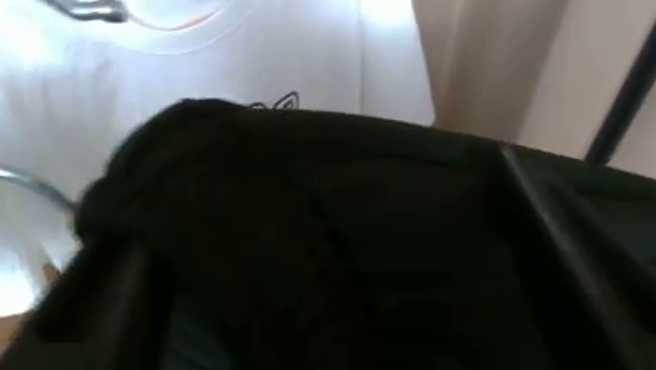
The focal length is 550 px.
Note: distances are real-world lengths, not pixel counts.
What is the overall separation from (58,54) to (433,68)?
47.2 cm

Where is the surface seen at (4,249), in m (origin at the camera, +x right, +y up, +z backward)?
(-0.291, -0.058, -0.470)

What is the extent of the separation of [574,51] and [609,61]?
41 millimetres

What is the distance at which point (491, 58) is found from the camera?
664mm

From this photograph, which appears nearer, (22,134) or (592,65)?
(22,134)

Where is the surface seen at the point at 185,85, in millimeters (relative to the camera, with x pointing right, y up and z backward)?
(-131, 90, -491)

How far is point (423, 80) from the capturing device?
0.65 m

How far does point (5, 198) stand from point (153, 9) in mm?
204

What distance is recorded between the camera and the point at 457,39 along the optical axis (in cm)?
68.4

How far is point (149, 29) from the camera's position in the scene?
0.44 metres

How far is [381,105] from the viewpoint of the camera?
63.9 cm

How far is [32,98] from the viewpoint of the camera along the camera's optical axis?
1.389ft

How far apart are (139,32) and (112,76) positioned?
44 millimetres

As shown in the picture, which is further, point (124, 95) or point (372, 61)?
point (372, 61)

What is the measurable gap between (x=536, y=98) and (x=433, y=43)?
14.3 cm

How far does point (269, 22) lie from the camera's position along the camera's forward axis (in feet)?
1.64

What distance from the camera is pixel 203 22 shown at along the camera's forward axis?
460mm

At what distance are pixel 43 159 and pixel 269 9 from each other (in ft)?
0.79

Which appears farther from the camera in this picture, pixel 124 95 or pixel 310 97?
pixel 310 97

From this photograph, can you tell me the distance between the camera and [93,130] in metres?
0.47

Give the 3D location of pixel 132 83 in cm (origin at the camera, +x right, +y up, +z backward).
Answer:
(-16.9, 8.7, -46.1)
